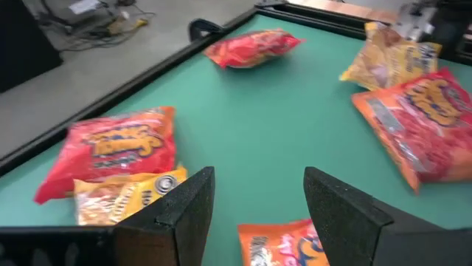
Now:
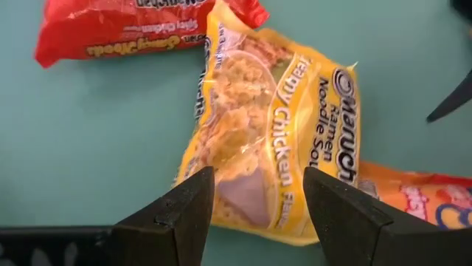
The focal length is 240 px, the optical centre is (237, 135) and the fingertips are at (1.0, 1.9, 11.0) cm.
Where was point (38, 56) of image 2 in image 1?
[36, 199]
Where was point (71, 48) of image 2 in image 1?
[57, 193]
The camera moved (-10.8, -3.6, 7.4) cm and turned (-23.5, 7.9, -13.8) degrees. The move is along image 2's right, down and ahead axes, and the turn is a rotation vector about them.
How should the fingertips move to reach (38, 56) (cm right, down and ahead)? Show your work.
Same point in image 1: (36, 199)
Lens distortion: too large to triangulate
Depth ≈ 13.4 cm
Right of the camera ≈ -11.3 cm
Down from the camera ≈ -4.5 cm
From the fingertips = (right, down, depth) − fingertips = (-11.3, -4.5, 13.4) − (1.0, 1.9, 11.0) = (-12.3, -6.4, 2.4) cm
Is that point where the fingertips would close? no
